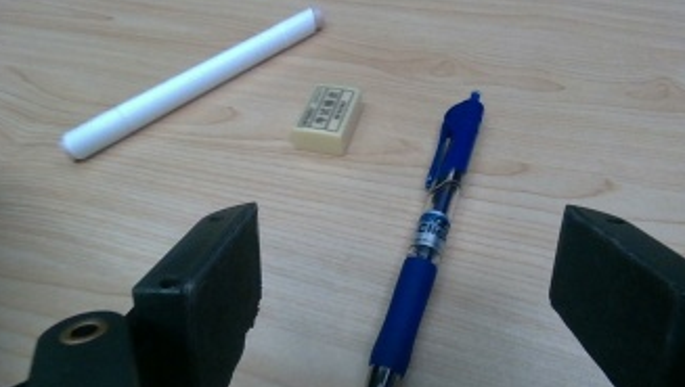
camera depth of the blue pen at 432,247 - 152 mm.
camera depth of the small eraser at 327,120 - 194 mm.
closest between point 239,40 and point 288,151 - Point 288,151.
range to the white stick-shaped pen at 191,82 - 223 mm.
